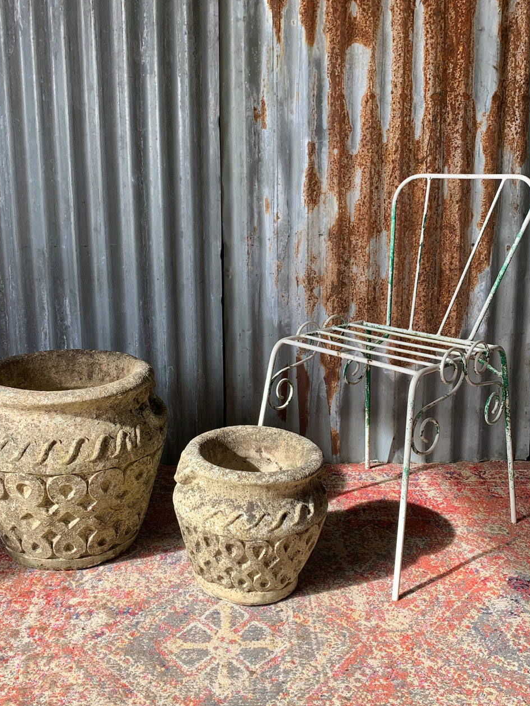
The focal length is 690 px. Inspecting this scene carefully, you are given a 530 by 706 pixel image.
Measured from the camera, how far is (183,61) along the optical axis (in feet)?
9.61

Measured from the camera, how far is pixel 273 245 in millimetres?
3130

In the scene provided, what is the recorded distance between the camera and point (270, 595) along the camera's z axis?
2.22 m

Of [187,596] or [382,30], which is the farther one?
[382,30]

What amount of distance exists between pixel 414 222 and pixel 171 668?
2119 millimetres

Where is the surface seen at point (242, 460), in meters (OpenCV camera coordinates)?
(-0.08, 0.40, 2.53)

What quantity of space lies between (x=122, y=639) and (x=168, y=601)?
0.75 ft

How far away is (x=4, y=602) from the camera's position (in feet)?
7.28

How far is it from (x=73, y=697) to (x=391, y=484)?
1746 mm

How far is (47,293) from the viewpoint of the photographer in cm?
311

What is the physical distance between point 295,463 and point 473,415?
4.20 ft

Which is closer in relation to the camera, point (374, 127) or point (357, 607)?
point (357, 607)

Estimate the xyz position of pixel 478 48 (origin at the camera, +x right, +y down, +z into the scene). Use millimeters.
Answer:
(921, -1315, 3002)

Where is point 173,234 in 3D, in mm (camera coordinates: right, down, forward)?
(-412, -535, 3097)

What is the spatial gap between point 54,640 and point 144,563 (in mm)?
496

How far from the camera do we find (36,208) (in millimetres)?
3023

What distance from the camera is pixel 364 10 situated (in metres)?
2.93

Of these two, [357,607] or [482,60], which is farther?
[482,60]

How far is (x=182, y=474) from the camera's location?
224 centimetres

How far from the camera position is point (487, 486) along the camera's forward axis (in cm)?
311

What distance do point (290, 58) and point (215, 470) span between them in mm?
1856
